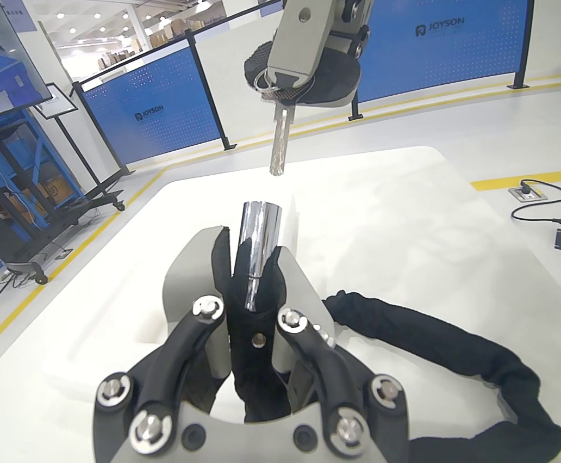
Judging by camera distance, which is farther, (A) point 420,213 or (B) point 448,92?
(B) point 448,92

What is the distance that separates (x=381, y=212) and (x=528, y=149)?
1805mm

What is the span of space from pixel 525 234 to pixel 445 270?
3.616 feet

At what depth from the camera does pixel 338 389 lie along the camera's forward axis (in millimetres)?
67

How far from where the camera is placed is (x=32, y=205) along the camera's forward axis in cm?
212.5

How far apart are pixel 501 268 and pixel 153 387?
326mm

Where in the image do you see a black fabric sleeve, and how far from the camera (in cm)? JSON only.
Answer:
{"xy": [463, 353], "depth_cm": 18.4}

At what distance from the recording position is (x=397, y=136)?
219.2 cm

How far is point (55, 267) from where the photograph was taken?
1746 millimetres

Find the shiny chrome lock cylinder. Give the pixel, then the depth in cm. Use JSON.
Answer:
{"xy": [259, 246], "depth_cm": 11.4}

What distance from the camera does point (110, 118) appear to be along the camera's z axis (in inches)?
122.56

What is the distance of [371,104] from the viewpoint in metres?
2.873

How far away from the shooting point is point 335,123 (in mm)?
2907

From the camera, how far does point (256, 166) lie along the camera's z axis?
7.985 feet

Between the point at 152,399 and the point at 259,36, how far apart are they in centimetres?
318.9

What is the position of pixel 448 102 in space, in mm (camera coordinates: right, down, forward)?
(1542, -1185, 2564)

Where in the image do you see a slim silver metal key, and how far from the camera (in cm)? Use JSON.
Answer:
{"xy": [279, 141], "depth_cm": 14.3}

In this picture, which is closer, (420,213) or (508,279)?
(508,279)

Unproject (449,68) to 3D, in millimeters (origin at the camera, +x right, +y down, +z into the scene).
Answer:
(1509, -1453, 2485)

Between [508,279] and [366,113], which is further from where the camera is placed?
[366,113]
